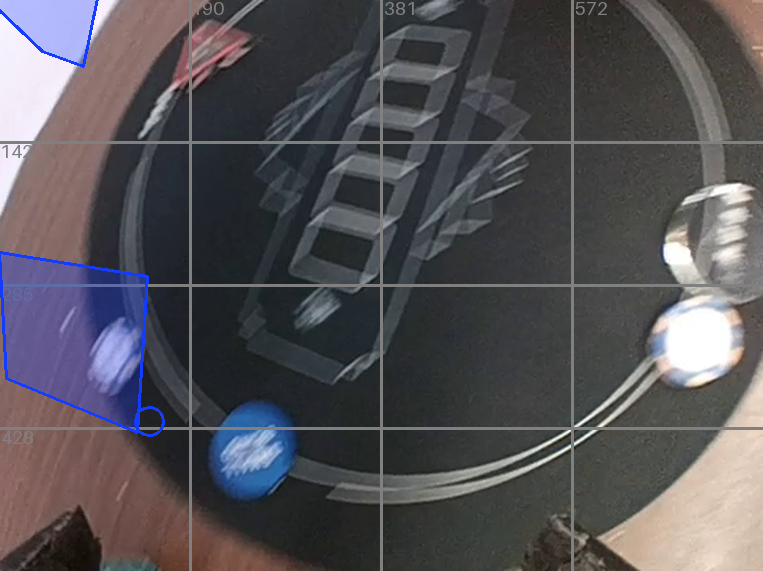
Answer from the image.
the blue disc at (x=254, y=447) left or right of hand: left
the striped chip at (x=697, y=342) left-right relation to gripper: right
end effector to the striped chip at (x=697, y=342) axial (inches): 4
